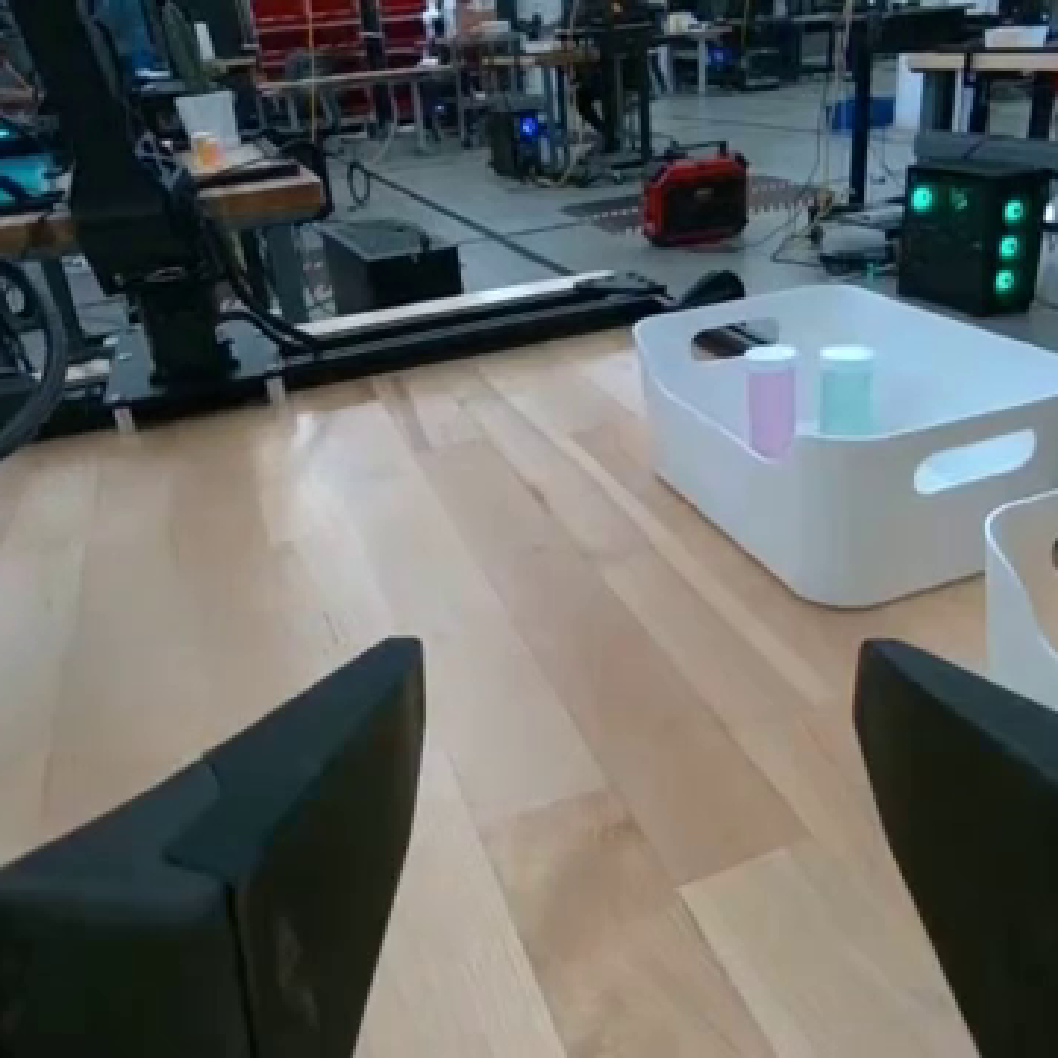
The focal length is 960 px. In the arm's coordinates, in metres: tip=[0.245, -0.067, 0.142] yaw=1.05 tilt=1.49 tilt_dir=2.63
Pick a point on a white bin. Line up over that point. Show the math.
White bin: pixel (853, 515)
Going straight down, the gripper lands: below the image
Error right in the image ≈ 0.096 m
Error up in the image ≈ 0.248 m
Image right, in the arm's axes = (cos(yaw), sin(yaw)) = (cos(1.05), sin(1.05)) = (0.498, 0.867)
Image up, in the arm's axes = (-sin(yaw), cos(yaw)) = (-0.867, 0.498)
Move = error right × image right + error up × image up = 0.096 × (0.498, 0.867) + 0.248 × (-0.867, 0.498) = (-0.167, 0.207) m
Goal = tip + move = (0.245, -0.067) + (-0.167, 0.207) = (0.078, 0.140) m
Length of the move = √((-0.167)² + 0.207²) = 0.266 m
Lined up already (within 0.02 m)? 0.266 ≥ 0.02, so no
